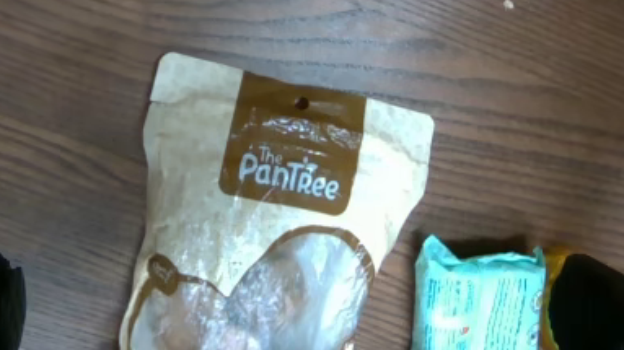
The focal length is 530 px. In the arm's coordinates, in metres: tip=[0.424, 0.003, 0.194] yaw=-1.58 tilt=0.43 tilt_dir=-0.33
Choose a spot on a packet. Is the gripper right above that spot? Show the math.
Packet: pixel (481, 293)
Where the gripper would land: (219, 147)
Error right in the picture ≈ 0.144 m
Error up in the picture ≈ -0.083 m
Picture right, in the arm's axes = (cos(yaw), sin(yaw)) = (cos(-1.58), sin(-1.58)) = (-0.009, -1.000)
Picture up, in the arm's axes = (-sin(yaw), cos(yaw)) = (1.000, -0.009)
Move = error right · picture right + error up · picture up = 0.144 · (-0.009, -1.000) + (-0.083) · (1.000, -0.009) = (-0.084, -0.143) m
New position = tip + move = (0.424, 0.003) + (-0.084, -0.143) = (0.340, -0.140) m
Length of the move = √((-0.084)² + (-0.143)²) = 0.166 m
Lined up (within 0.02 m)? 0.166 ≥ 0.02, so no
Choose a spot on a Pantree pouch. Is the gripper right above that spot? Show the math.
Pantree pouch: pixel (289, 163)
Where the gripper would land: (219, 147)
Error right in the picture ≈ 0.035 m
Error up in the picture ≈ -0.009 m
Picture right, in the arm's axes = (cos(yaw), sin(yaw)) = (cos(-1.58), sin(-1.58)) = (-0.009, -1.000)
Picture up, in the arm's axes = (-sin(yaw), cos(yaw)) = (1.000, -0.009)
Move = error right · picture right + error up · picture up = 0.035 · (-0.009, -1.000) + (-0.009) · (1.000, -0.009) = (-0.009, -0.035) m
New position = tip + move = (0.424, 0.003) + (-0.009, -0.035) = (0.415, -0.032) m
Length of the move = √((-0.009)² + (-0.035)²) = 0.036 m
Lined up (within 0.02 m)? 0.036 ≥ 0.02, so no
